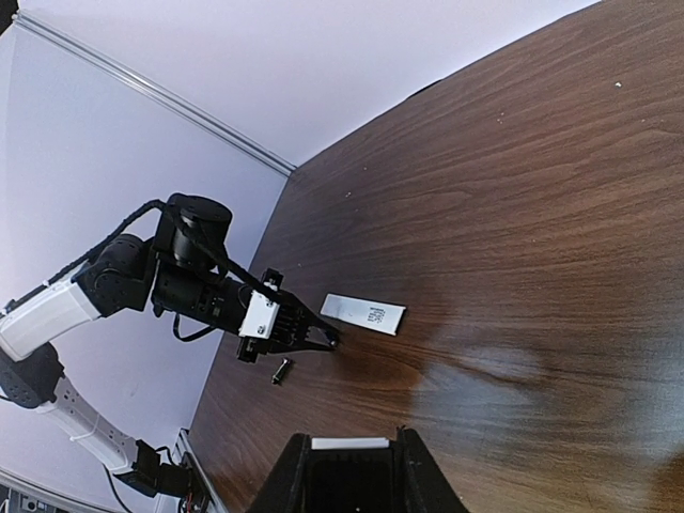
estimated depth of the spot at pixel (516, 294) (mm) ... 251
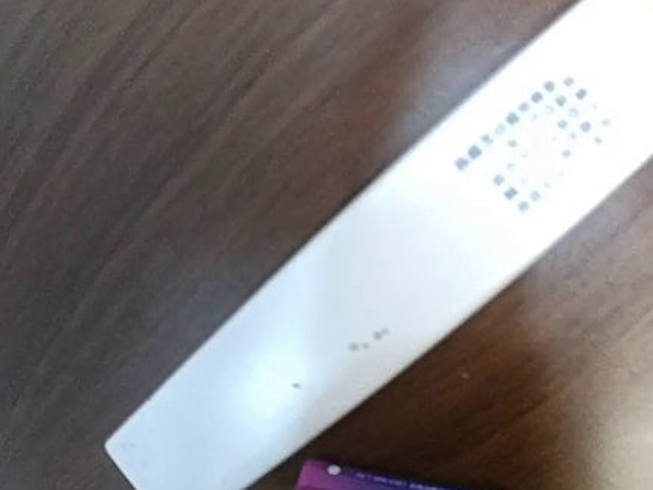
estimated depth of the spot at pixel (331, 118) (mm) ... 96
